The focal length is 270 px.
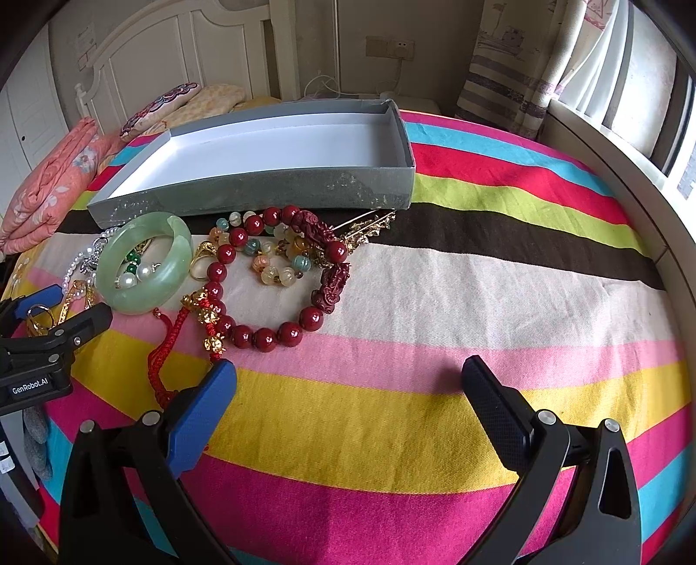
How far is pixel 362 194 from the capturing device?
0.158 metres

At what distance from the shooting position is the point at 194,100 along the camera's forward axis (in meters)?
0.682

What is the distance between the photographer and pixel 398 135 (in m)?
0.196

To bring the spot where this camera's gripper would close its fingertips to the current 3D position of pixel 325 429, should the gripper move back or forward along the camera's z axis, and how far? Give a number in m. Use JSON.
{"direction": "back", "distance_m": 0.031}

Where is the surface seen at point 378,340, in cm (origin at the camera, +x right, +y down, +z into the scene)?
(1.3, 2.4, 12.1)

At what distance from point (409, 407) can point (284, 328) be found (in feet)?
0.212

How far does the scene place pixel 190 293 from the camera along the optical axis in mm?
137

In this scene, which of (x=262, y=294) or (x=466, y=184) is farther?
(x=466, y=184)

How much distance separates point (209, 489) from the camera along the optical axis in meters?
0.079

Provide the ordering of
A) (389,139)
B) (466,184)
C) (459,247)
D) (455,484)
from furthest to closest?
(389,139)
(466,184)
(459,247)
(455,484)

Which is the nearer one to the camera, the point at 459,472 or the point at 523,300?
the point at 459,472

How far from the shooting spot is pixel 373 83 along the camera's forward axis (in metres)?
0.780

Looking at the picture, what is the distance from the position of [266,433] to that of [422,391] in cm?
6.9

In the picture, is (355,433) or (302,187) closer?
(355,433)

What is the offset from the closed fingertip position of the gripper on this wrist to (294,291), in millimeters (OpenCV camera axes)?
(-30, -34, 7)

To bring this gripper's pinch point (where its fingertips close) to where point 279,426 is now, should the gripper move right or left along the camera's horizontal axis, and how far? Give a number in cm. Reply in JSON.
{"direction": "left", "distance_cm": 3.1}

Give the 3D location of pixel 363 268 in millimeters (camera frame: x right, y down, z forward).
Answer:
(7, -10, 144)

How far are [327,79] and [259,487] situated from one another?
106.7 cm

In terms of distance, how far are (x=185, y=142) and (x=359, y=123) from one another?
0.218m

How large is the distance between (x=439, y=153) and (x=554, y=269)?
0.152 meters

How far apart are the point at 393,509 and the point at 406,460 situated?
0.022 metres

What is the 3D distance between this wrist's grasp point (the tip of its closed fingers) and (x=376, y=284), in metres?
0.041

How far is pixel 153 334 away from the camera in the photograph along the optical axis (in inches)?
4.77

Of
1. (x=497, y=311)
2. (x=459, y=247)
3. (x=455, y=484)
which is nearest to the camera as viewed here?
(x=455, y=484)

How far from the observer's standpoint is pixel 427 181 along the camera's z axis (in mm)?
193

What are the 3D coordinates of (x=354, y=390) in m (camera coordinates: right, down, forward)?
(0.002, 0.043, 0.108)

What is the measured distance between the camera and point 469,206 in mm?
177
